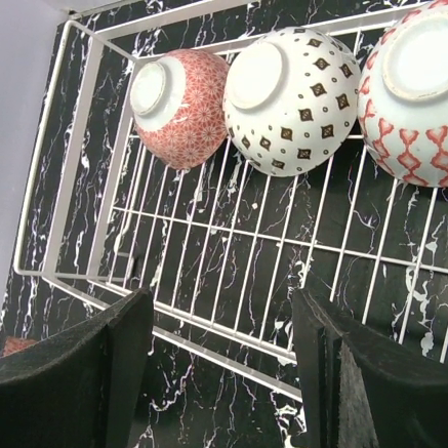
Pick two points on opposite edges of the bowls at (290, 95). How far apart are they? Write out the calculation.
Physical span ≈ 10.6 cm
Edges: (283, 176), (297, 28)
Span in the image = √((297 − 283)² + (176 − 28)²) = 149 px
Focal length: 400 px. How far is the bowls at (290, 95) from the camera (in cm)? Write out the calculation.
Distance from the camera = focal length × physical span ÷ span in the image = 400 × 10.6 ÷ 149 = 28.5 cm
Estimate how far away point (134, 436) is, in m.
0.470
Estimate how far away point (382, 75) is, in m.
0.227
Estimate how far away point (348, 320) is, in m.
0.107
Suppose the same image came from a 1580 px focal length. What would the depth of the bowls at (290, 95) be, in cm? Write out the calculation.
Distance from the camera = focal length × physical span ÷ span in the image = 1580 × 10.6 ÷ 149 = 112.4 cm
